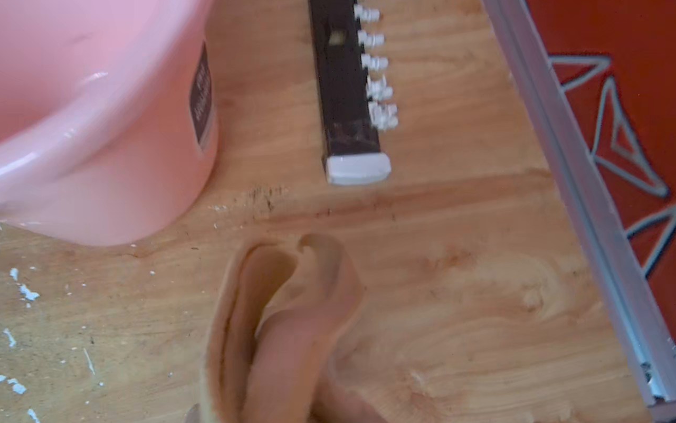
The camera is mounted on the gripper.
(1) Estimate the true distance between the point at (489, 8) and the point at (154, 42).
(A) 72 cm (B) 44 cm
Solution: (B)
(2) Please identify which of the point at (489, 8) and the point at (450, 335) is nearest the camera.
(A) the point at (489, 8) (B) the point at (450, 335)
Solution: (B)
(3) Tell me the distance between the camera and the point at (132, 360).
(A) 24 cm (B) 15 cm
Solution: (A)
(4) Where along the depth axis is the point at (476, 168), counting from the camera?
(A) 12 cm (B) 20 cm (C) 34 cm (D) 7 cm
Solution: (C)
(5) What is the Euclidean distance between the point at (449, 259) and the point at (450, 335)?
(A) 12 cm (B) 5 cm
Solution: (B)
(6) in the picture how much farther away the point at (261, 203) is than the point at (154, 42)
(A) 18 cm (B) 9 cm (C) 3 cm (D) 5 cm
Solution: (A)
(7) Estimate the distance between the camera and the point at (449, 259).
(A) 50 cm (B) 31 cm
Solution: (B)
